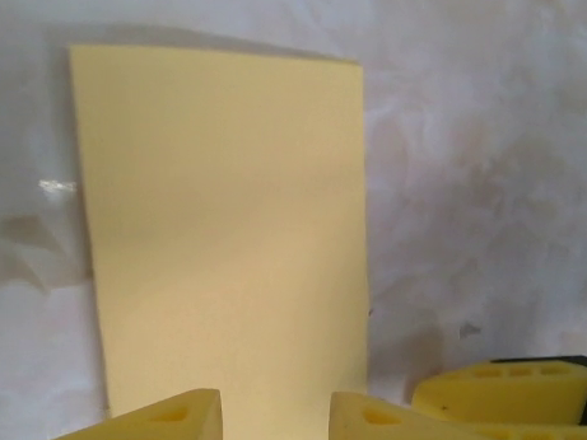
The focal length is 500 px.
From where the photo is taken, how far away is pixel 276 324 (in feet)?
0.542

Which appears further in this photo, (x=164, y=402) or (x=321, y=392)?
(x=321, y=392)

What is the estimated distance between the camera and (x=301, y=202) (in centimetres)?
16.6

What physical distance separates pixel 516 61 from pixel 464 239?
0.265 feet

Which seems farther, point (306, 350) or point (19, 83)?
point (306, 350)

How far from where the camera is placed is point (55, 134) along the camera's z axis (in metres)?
0.124

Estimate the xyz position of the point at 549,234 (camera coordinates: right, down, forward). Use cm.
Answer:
(12.3, 0.7, 24.5)

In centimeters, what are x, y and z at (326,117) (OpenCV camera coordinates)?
(1.1, -3.4, 16.8)

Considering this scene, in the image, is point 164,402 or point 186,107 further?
point 186,107

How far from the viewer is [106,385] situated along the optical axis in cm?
13.7

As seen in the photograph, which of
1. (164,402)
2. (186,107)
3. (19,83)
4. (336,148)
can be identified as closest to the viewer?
(164,402)

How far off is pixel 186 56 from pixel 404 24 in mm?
85

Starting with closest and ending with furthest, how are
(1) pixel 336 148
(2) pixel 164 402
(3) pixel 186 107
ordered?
1. (2) pixel 164 402
2. (3) pixel 186 107
3. (1) pixel 336 148

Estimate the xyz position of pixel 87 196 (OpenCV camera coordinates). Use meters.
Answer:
(-0.054, -0.006, 0.130)

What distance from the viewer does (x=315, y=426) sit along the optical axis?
178 mm

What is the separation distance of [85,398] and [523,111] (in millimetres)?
208

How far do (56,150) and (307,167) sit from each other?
0.251 ft

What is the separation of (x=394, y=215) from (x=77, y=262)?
0.112 meters

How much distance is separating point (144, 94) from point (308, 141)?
0.181 ft

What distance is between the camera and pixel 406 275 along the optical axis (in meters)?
0.195

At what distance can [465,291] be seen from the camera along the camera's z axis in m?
0.215

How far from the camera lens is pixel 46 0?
12.1 centimetres

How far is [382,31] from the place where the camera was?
17.8 centimetres
